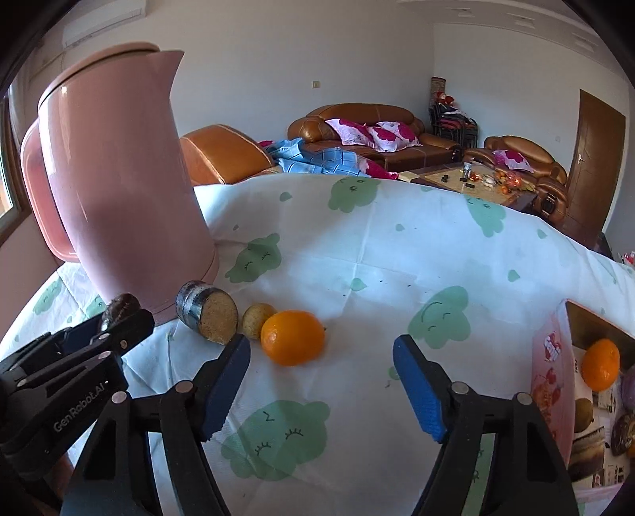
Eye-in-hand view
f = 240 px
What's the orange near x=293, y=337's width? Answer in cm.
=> ~4.0 centimeters
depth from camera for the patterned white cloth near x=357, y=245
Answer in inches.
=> ~8.3 inches
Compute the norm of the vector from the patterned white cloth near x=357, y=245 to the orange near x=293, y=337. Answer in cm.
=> ~10.7 centimeters
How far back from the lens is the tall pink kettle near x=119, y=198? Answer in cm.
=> ~12.0 centimeters
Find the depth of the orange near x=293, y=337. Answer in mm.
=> ~140 millimeters
